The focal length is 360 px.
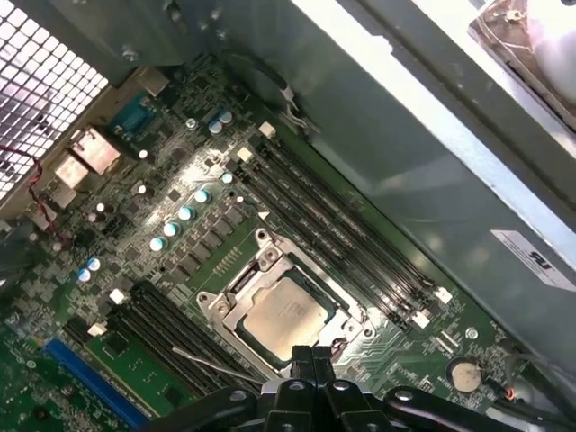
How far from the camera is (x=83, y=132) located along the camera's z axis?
0.647 feet

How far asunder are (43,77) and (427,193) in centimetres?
17.2

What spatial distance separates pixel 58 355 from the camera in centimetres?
21.9

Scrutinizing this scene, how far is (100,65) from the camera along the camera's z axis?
0.175 metres

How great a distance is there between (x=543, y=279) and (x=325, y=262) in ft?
0.402

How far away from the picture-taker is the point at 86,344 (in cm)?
19.9

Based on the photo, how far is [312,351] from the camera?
0.467 ft

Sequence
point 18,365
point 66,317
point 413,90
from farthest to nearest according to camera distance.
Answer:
point 66,317 → point 18,365 → point 413,90

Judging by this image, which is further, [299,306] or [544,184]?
[299,306]

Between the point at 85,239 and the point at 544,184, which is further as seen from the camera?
the point at 85,239

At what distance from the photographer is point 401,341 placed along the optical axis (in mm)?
234

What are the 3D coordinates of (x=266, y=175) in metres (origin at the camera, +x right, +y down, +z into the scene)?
(-0.012, -0.028, 0.226)

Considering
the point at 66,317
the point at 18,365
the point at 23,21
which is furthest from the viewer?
the point at 66,317

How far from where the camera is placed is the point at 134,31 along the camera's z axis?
148 mm

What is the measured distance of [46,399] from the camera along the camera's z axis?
0.192m

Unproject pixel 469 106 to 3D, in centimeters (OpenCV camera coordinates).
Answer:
(4.2, -2.6, 8.2)

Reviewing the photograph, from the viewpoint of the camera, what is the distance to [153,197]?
0.228m

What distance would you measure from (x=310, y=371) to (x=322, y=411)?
19 mm

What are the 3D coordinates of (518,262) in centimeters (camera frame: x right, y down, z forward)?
(8.9, 1.6, 13.5)

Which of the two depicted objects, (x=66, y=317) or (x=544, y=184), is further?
(x=66, y=317)

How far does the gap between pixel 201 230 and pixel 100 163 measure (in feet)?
0.229

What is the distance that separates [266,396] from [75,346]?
0.178 meters

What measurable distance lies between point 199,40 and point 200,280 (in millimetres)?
140
